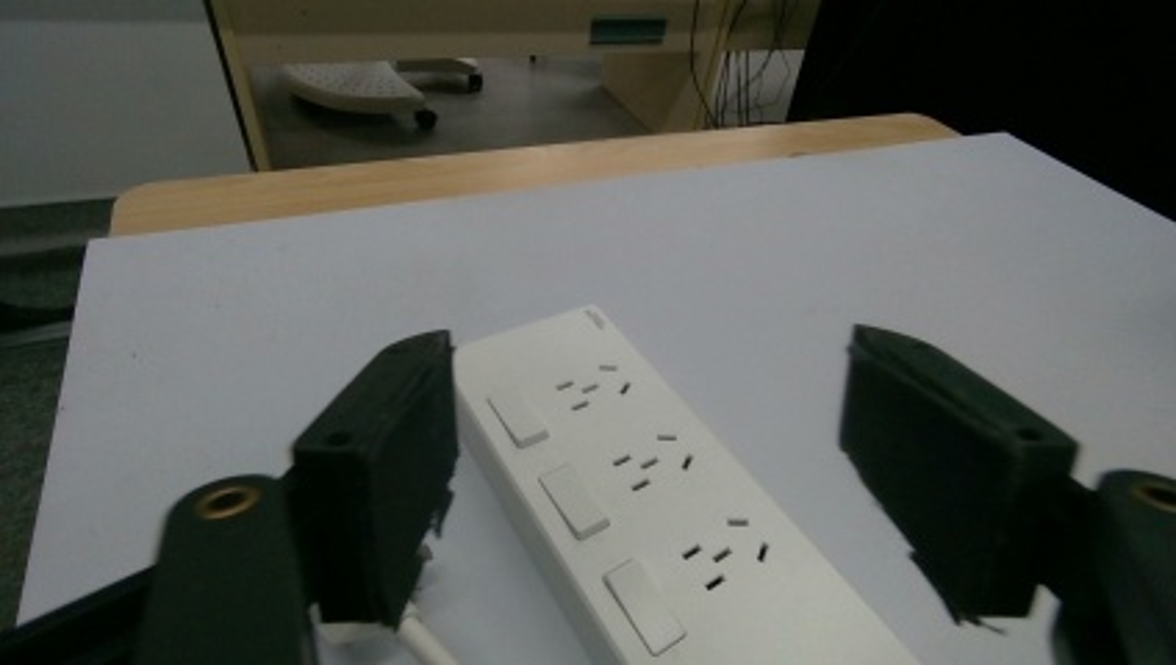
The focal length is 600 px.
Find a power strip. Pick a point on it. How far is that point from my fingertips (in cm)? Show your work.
Where the fingertips would meet: at (639, 372), depth ≈ 11.4 cm
Power strip: at (692, 580), depth ≈ 20.6 cm
Forward = object depth - fingertip depth = 20.6 - 11.4 = 9.2 cm
Right of the fingertips ≈ 2.6 cm
Down from the fingertips ≈ 7.8 cm
Total distance = √(forward² + right² + down²) = √(9.2² + 2.6² + 7.8²) = 12.3 cm
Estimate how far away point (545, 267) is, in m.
0.37
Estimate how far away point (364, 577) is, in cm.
7.1
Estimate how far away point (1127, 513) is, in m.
0.06
